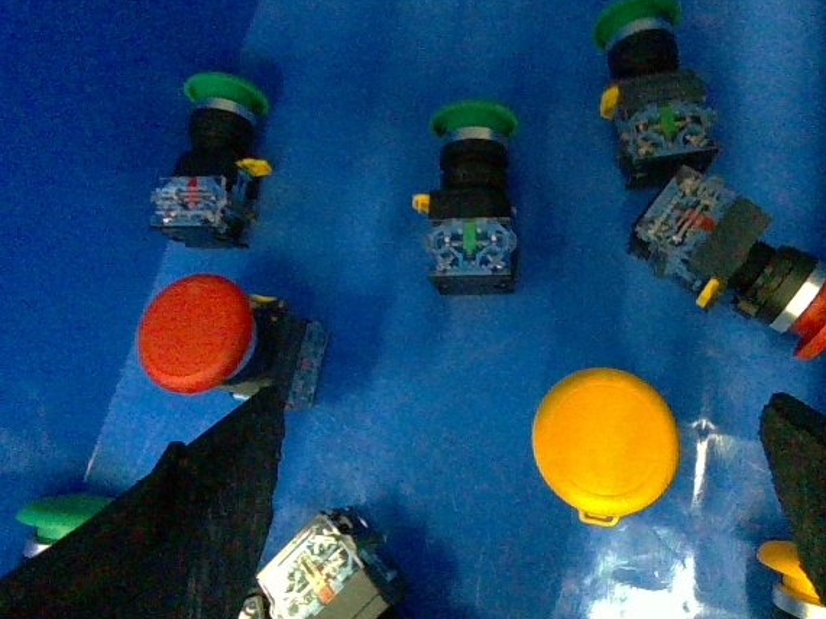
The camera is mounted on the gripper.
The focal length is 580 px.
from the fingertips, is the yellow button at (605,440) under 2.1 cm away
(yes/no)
no
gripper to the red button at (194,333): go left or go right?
left
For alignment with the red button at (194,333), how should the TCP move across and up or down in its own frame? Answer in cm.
8.9 cm to the left, 3.1 cm down
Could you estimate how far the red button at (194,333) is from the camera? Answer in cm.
~17.3 cm
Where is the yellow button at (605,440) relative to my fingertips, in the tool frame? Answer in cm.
2.7 cm to the right, 3.6 cm down, 2.6 cm forward
